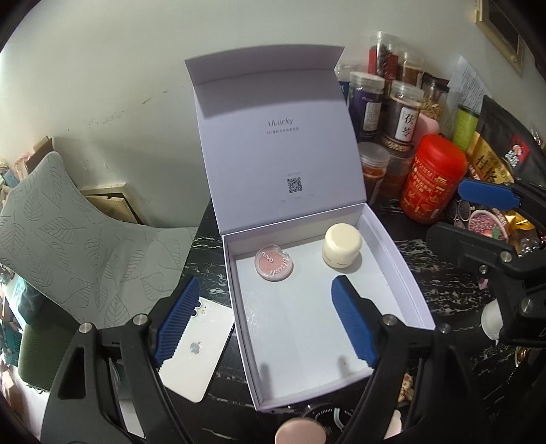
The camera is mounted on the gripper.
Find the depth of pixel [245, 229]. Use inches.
about 11.1 in
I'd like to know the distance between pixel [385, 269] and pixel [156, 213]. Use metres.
about 0.794 m
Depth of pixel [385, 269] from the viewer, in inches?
about 10.6 in
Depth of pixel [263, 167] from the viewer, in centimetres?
about 27.4 cm
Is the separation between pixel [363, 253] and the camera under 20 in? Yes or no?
yes
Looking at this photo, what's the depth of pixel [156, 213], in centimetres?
about 75.8 cm
